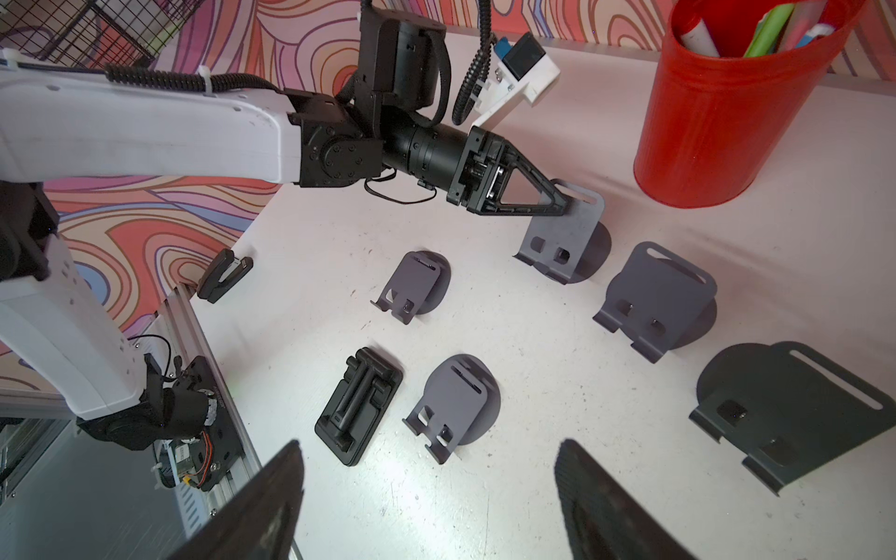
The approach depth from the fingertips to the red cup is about 0.202 meters.
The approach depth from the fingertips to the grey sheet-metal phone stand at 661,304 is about 0.158 meters.
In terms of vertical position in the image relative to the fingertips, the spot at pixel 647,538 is further down.
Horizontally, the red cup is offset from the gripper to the right.
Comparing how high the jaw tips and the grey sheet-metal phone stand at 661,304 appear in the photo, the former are lower.
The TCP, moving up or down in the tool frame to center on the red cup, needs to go 0.090 meters up.
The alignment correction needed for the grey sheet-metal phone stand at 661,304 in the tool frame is 0.184 meters right and 0.043 meters down.
